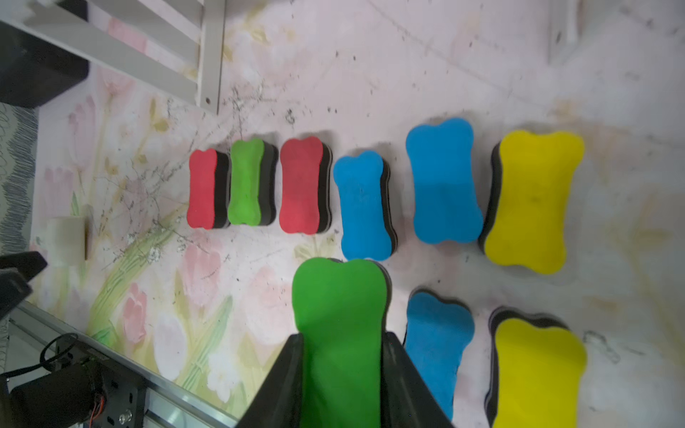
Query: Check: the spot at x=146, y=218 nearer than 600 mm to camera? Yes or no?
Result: yes
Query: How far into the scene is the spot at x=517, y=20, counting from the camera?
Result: 151 mm
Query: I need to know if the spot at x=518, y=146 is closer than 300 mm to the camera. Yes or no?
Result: yes
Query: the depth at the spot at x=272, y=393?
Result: 64 mm
